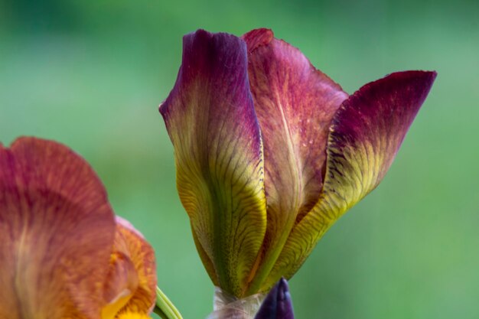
> What's your best estimate of how long the flower petal at <217, 154> is (cm)?
7.0
> Range to the flower petal at <217, 154> (cm)?
28.4
